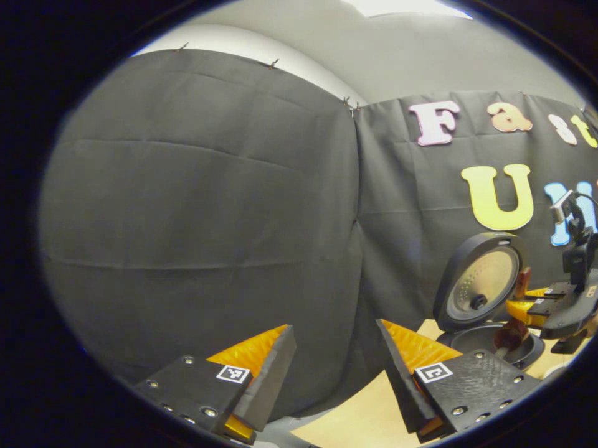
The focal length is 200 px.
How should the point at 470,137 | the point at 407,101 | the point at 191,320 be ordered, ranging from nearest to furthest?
the point at 191,320
the point at 470,137
the point at 407,101

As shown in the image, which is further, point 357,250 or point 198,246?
point 357,250

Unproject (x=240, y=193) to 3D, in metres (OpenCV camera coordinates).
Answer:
(-0.197, -0.113, 0.637)

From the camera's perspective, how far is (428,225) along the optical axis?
734 millimetres

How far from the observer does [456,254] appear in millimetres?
287

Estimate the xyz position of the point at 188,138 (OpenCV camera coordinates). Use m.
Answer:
(-0.371, -0.306, 0.515)

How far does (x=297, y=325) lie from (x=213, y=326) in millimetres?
326

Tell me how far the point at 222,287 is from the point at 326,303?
447 millimetres

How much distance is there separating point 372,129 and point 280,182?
0.743 meters

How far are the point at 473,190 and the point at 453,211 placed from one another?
147mm

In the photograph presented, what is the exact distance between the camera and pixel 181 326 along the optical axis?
44.2 cm

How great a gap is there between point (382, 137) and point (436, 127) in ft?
1.071

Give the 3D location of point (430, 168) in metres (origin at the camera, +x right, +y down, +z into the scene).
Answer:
(0.607, -0.308, 0.754)

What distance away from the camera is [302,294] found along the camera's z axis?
0.721 metres

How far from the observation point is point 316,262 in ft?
2.576

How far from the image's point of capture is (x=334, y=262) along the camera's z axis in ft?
2.771

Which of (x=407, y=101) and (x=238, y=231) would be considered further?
(x=407, y=101)

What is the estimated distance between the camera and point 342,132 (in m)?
1.029

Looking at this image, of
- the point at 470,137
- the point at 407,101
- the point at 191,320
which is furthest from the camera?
the point at 407,101

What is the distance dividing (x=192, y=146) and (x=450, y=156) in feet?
3.479

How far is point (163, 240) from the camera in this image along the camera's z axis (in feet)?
1.518

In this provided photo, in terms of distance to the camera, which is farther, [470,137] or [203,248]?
[470,137]

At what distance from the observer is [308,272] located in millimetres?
758
